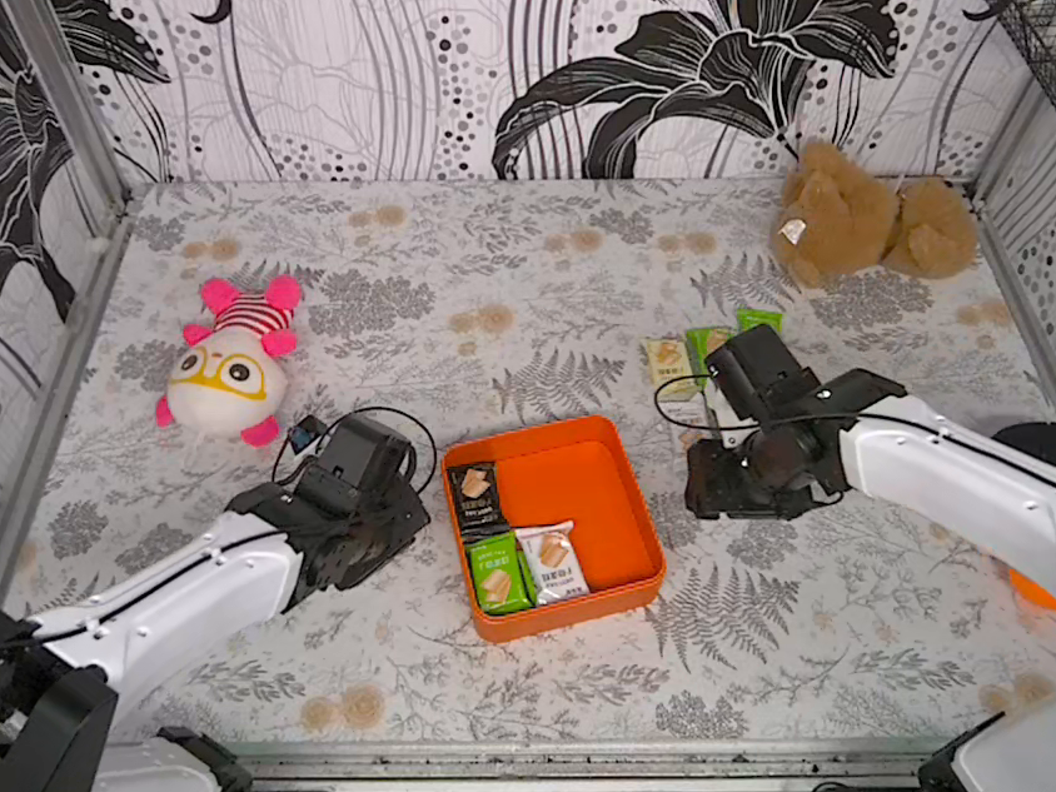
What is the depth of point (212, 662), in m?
0.85
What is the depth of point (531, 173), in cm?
126.2
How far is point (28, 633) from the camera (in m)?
0.46
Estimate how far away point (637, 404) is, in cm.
102.5
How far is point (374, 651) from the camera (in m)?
0.86
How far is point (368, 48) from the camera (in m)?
1.11
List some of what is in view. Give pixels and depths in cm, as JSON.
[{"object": "orange storage box", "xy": [559, 526], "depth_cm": 90.3}, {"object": "brown teddy bear", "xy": [836, 219], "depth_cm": 107.0}, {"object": "green cookie packet", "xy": [504, 582], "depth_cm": 86.1}, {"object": "pink white plush toy", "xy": [228, 375], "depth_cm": 96.0}]
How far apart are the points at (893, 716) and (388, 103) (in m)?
0.87
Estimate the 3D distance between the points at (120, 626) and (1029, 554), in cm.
49.9
